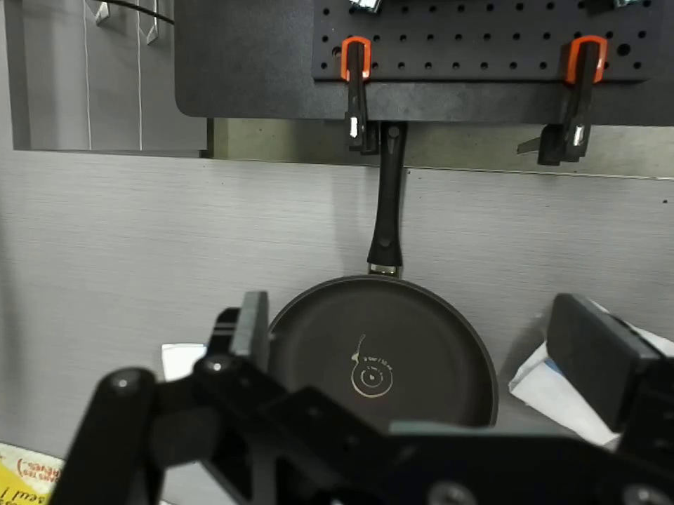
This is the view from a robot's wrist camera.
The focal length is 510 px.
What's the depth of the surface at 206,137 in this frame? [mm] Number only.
1655
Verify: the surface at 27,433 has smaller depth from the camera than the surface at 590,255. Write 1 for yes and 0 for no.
0
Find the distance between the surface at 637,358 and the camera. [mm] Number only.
130
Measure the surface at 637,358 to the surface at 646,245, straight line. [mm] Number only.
590
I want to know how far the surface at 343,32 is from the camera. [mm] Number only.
522
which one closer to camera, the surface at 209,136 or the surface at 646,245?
surface at 646,245
